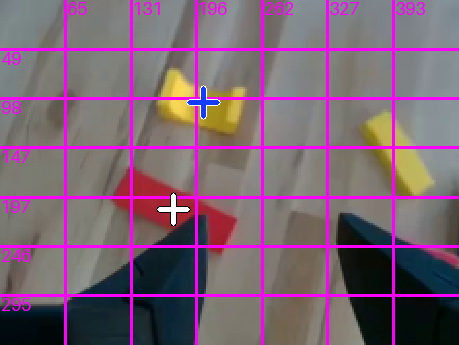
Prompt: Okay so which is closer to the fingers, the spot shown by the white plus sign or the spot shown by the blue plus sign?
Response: the spot shown by the white plus sign

